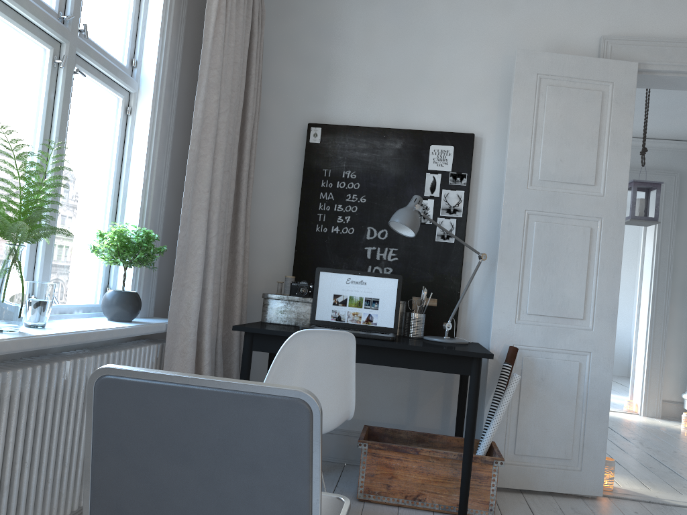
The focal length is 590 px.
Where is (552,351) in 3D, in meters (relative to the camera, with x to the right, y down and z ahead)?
(1.11, 0.44, 3.15)

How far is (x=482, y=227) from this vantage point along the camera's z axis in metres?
3.34

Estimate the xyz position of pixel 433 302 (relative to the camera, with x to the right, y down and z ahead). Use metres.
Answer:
(0.48, 0.18, 3.17)

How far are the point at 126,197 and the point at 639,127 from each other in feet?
16.5

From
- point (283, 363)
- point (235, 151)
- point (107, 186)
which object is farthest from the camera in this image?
point (235, 151)

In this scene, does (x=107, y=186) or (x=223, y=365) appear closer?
(x=107, y=186)

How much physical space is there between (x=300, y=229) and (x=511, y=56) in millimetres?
1544

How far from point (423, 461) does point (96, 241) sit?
68.3 inches

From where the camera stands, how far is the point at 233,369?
3.13m

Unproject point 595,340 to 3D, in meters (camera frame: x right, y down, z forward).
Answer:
(1.33, 0.38, 3.15)

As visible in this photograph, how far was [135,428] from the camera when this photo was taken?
41.5 inches

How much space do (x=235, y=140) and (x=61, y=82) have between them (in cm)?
108

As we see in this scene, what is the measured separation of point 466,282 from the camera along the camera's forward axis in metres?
3.34

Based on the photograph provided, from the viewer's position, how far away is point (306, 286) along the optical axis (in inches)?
121

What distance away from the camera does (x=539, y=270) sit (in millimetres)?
3153

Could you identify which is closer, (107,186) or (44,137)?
(44,137)

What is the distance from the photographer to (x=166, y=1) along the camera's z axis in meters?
2.71

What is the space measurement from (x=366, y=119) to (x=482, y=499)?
212 centimetres

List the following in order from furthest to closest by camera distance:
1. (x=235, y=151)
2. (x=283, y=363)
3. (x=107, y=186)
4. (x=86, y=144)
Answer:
(x=235, y=151), (x=107, y=186), (x=86, y=144), (x=283, y=363)

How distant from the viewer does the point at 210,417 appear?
1.03m

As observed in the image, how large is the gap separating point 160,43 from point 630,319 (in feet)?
30.5

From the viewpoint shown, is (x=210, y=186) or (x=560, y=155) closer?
(x=210, y=186)

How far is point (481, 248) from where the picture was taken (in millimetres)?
3336
